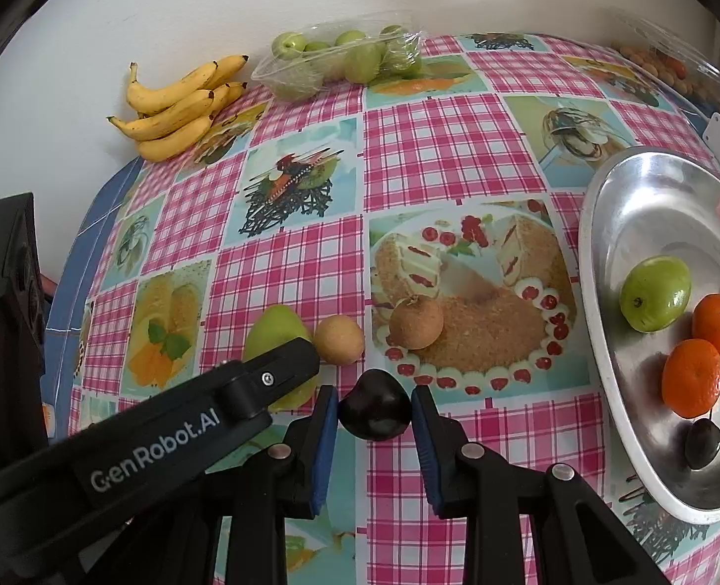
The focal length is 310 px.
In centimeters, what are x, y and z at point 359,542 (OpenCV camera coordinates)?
(-0.2, 12.4, 11.4)

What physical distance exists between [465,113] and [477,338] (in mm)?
186

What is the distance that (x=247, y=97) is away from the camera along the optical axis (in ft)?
1.189

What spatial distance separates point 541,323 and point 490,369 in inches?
1.42

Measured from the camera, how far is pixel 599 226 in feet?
0.392

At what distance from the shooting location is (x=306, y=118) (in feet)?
0.868

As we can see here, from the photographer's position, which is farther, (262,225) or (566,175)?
(262,225)

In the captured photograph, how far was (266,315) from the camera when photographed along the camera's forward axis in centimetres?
15.0

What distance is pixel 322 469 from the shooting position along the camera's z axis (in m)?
0.074

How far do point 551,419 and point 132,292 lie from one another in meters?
0.367

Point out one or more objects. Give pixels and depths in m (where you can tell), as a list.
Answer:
- dark purple round fruit [375,411]: 0.107 m
- green fruit [655,292]
- shiny oval metal tray [621,213]: 0.130 m

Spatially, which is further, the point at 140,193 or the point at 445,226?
the point at 140,193

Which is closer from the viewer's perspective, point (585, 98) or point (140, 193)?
point (585, 98)

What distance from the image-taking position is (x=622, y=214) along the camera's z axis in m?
0.130

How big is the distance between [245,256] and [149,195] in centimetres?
26.7

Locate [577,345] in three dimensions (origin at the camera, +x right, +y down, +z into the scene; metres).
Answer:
(0.109, 0.024, 0.123)

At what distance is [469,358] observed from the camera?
13.9 cm

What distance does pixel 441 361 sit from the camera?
143mm
